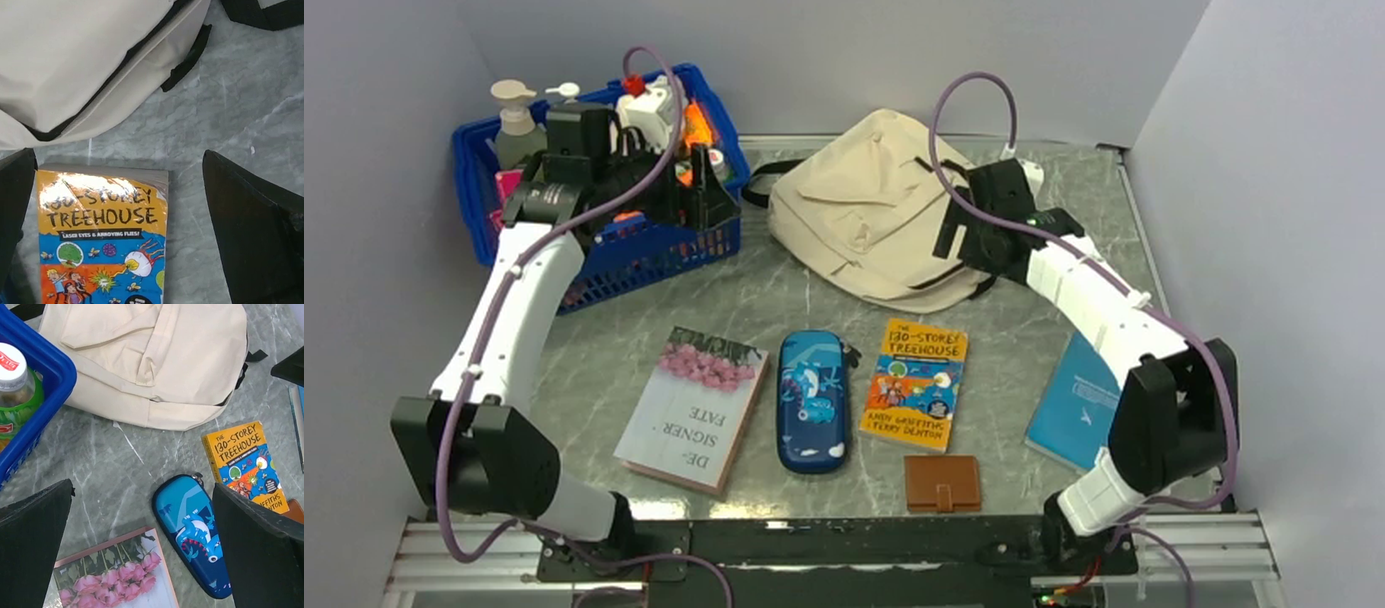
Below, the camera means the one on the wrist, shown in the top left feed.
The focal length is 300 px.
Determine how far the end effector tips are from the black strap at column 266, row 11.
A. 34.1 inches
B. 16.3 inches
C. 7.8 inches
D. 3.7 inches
C. 7.8 inches
